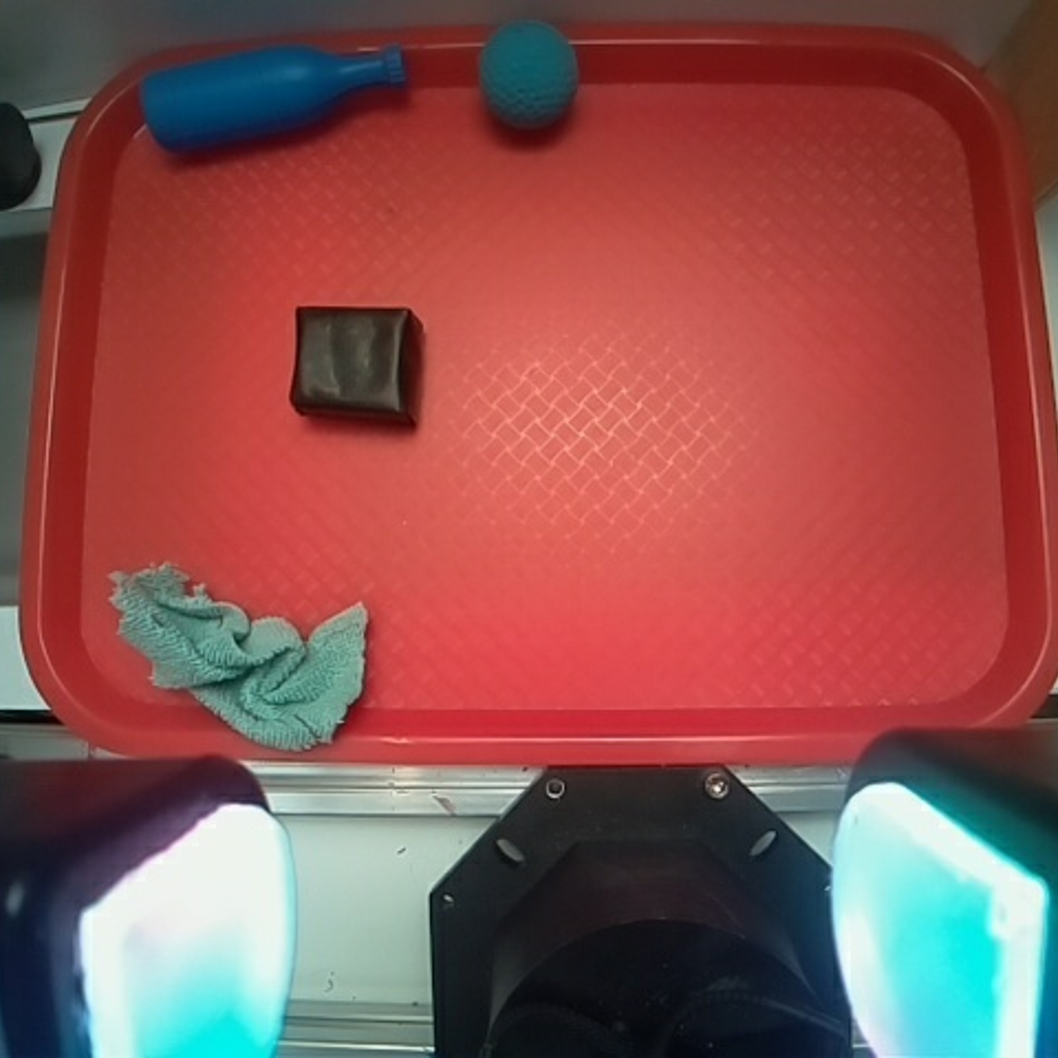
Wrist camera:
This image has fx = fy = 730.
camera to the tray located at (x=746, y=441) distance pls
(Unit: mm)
310 mm
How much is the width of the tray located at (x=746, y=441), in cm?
27.5 cm
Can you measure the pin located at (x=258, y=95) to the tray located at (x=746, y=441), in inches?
10.3 in
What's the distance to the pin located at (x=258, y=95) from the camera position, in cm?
30.9 cm
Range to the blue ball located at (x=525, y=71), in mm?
301 mm
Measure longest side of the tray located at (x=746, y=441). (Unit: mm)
438 mm
